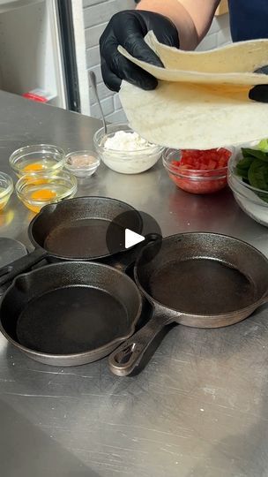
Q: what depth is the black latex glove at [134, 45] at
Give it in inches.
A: Roughly 43.1 in from the viewpoint.
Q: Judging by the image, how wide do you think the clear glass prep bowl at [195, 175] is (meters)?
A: Around 0.103 m, I'd say.
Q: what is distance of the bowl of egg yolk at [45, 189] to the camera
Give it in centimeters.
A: Maybe 122.6 cm.
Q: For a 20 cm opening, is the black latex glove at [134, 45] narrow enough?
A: yes
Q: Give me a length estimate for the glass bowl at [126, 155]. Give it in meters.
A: It's 0.106 m long.
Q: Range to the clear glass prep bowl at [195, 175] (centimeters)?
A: Roughly 120.4 cm.
